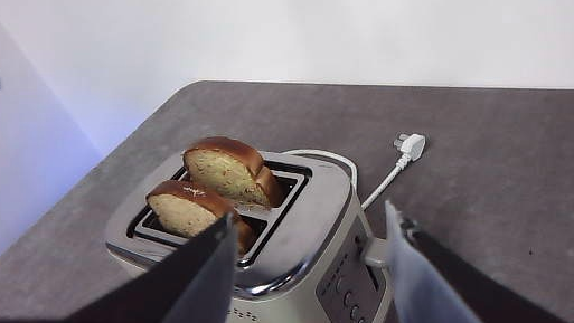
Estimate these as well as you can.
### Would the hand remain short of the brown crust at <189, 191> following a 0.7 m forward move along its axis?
No.

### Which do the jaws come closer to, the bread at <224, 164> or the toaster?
The toaster.

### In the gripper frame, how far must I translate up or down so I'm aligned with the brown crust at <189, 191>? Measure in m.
0.144 m down.

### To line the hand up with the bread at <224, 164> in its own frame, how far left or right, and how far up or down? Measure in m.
0.088 m to the left and 0.140 m down.

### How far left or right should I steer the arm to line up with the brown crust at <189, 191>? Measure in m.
0.111 m to the left.

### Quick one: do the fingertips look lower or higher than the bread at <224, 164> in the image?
Lower.

